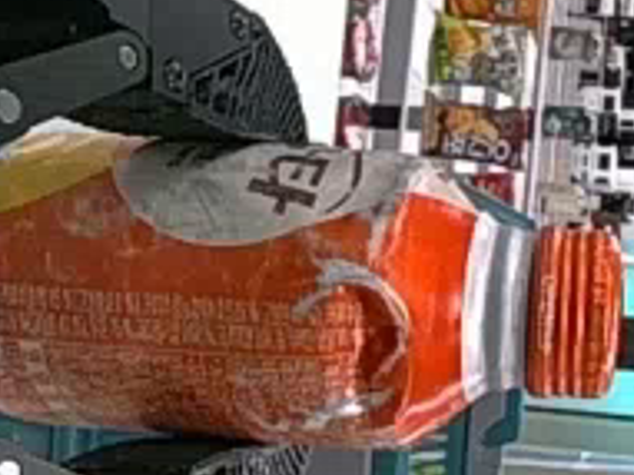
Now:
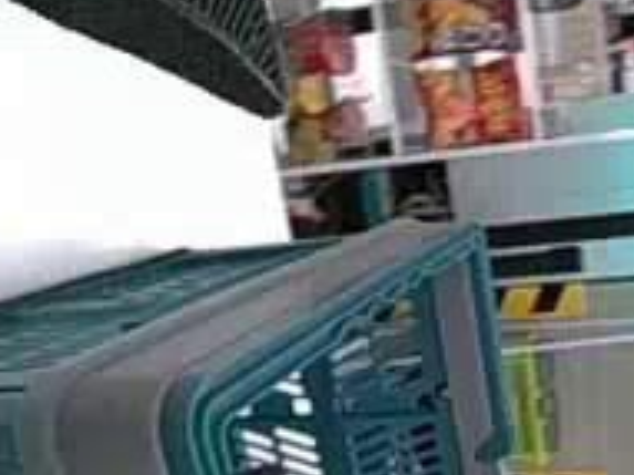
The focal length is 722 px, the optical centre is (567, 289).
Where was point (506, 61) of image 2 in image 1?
[505, 176]
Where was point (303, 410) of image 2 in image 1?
hidden
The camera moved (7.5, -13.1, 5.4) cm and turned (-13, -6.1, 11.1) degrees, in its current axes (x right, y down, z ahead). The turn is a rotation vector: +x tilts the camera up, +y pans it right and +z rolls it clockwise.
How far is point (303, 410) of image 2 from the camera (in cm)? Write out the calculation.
In image 1: hidden, so can't triangulate
Depth by eye ≈ 55.6 cm
